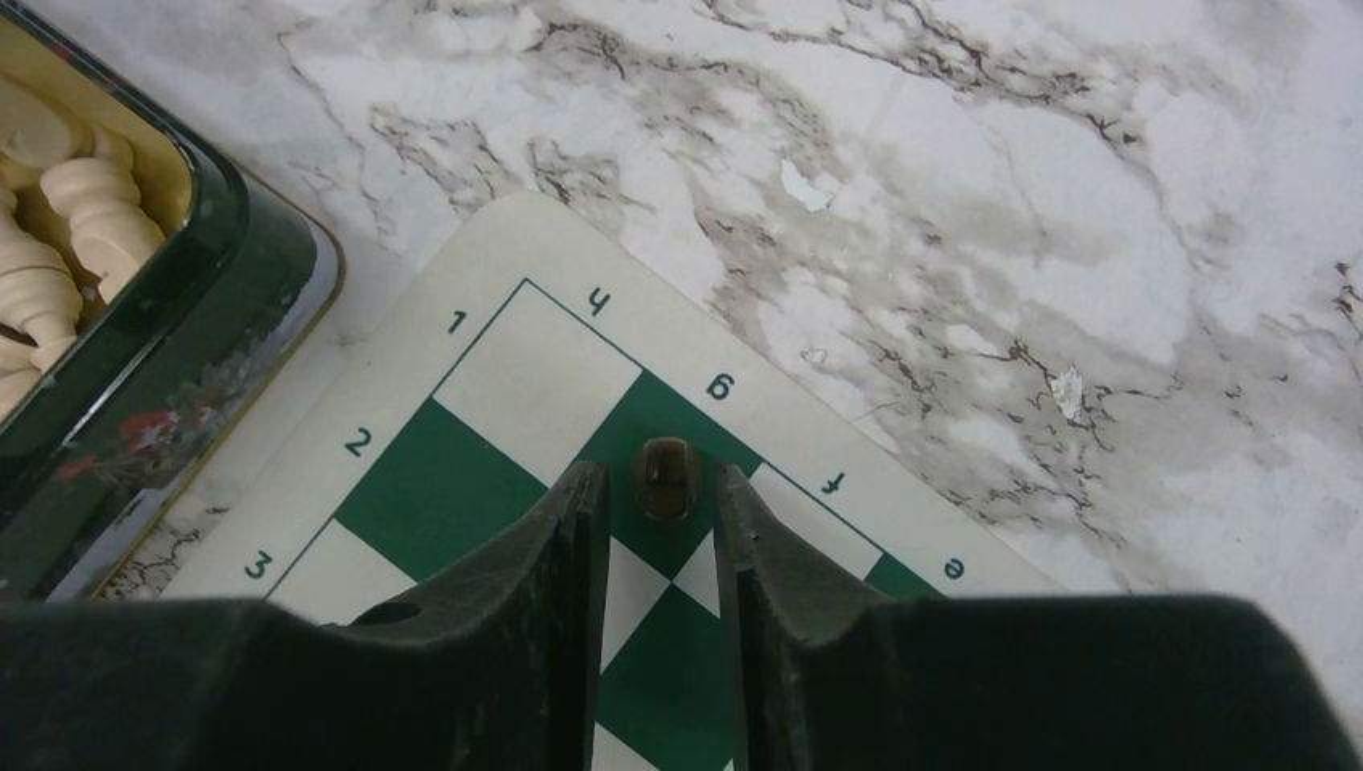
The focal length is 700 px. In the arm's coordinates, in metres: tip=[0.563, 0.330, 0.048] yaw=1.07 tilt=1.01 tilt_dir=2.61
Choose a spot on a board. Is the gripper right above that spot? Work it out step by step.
Board: pixel (431, 490)
Spot straight below the gripper: (660, 478)
Gap right in the picture ≈ -0.055 m
Gap up in the picture ≈ -0.003 m
Picture right, in the arm's axes = (cos(yaw), sin(yaw)) = (cos(1.07), sin(1.07)) = (0.480, 0.877)
Picture up, in the arm's axes = (-sin(yaw), cos(yaw)) = (-0.877, 0.480)
Move = gap right · picture right + gap up · picture up = -0.055 · (0.480, 0.877) + (-0.003) · (-0.877, 0.480) = (-0.024, -0.050) m
Goal = tip + move = (0.563, 0.330) + (-0.024, -0.050) = (0.539, 0.280) m
Length of the move = √((-0.024)² + (-0.050)²) = 0.055 m
Lined up (within 0.02 m)? 0.055 ≥ 0.02, so no
